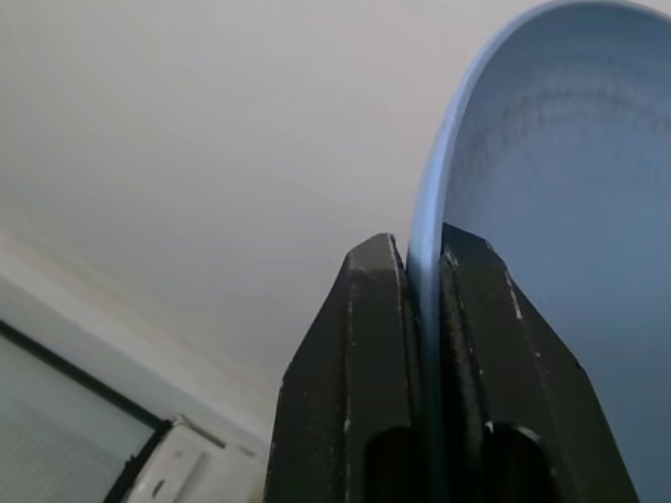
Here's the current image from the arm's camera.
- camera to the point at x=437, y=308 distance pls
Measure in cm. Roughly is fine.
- Its depth is about 8 cm.
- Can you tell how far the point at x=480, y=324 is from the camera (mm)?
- Around 69 mm.
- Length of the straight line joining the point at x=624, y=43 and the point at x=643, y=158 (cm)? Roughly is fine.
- Looks like 3 cm.
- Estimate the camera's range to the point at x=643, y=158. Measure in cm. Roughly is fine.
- 16 cm, roughly.
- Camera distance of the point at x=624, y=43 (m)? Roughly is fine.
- About 0.15 m.
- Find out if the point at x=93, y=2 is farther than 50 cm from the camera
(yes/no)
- yes
